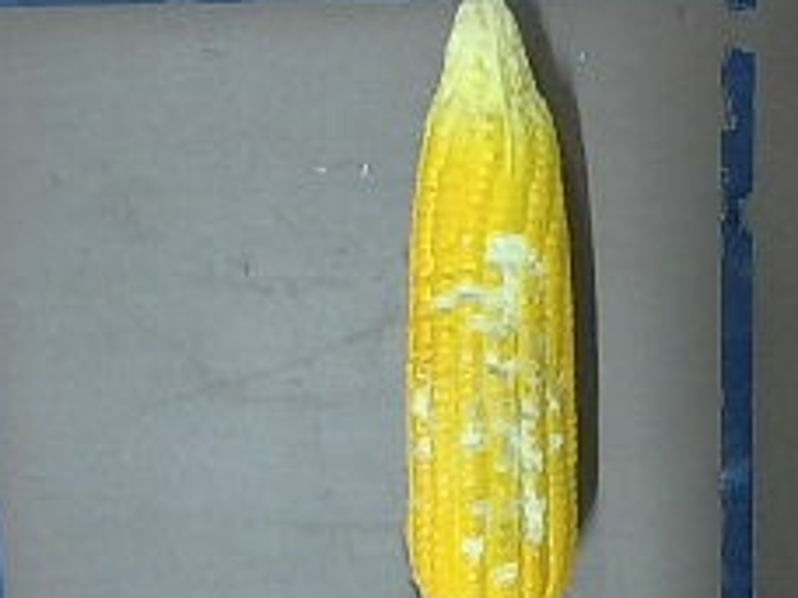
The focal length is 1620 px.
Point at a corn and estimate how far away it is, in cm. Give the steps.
Location: (491, 257)
Endpoints: (411, 311), (572, 311)
Size in the image = 572 - 411 = 161 px
Real size ≈ 4.6 cm
Depth = focal length * real size / size in the image = 1620 * 4.6 / 161 = 46.3 cm
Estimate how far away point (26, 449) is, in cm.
51.3
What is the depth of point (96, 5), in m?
0.486
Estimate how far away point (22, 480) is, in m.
0.515
